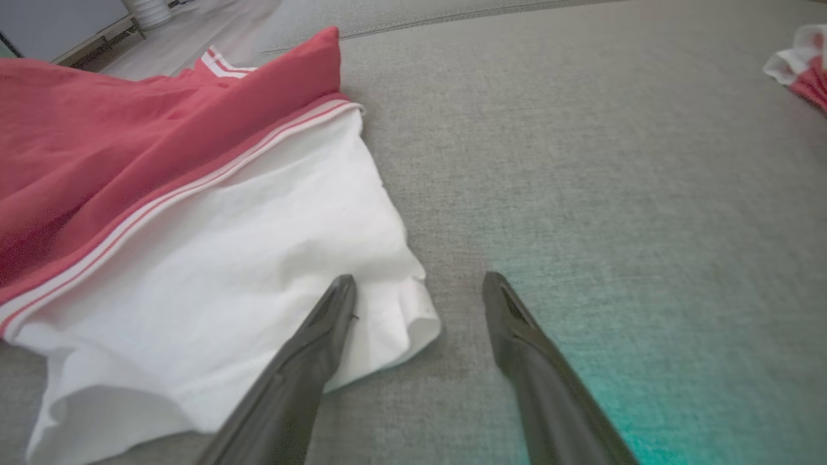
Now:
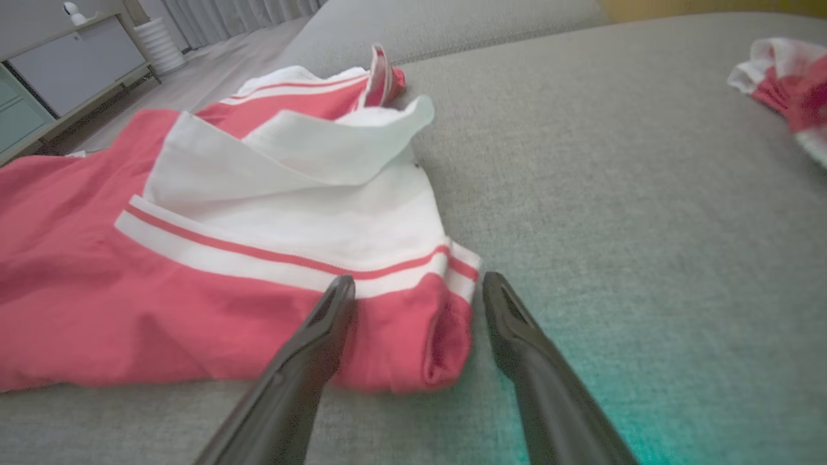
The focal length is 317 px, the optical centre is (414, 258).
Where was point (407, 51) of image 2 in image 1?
[411, 14]
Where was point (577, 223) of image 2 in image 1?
[603, 220]
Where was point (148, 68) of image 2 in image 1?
[132, 21]
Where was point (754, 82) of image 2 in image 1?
[795, 73]
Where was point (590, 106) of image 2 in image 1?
[616, 87]
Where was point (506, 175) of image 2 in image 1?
[523, 160]
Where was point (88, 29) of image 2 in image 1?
out of view
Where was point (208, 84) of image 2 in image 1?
[196, 42]
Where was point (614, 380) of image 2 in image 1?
[641, 404]
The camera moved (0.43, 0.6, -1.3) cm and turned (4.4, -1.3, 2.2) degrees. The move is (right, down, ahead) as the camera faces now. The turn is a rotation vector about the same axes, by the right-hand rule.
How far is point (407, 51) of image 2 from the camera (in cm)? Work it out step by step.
Same point in image 1: (411, 14)
Lens distortion: small
Without the rotation = (411, 14) rotated by (-4.4, 1.3, -2.2) degrees = (410, 51)
Shift in x = 410 − 407 = 3 px, too small to triangulate
Depth by eye ≈ 44.0 cm
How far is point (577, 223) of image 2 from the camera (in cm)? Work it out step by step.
Same point in image 1: (603, 220)
Lens distortion: small
Without the rotation = (603, 220) rotated by (-4.4, 1.3, -2.2) degrees = (610, 237)
Shift in x = 610 − 577 = 33 px
Pixels from centre = 610 − 414 = 196 px
Depth = (focal length × move right − pixels from centre × move ahead) / shift = (317 × 0.43 − 196 × (-1.3)) / 33 = (136.31 − (-254.8)) / 33 = 391.11 / 33 = 11.9 cm
